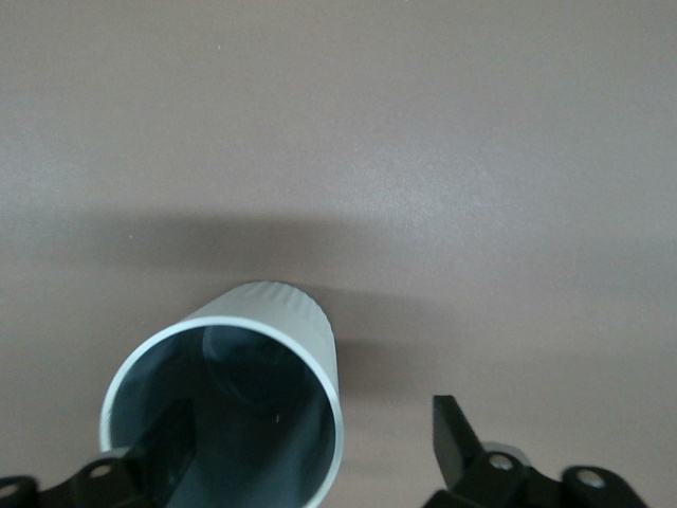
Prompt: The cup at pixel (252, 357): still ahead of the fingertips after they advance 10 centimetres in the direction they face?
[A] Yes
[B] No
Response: B

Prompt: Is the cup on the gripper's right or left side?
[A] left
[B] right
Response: A

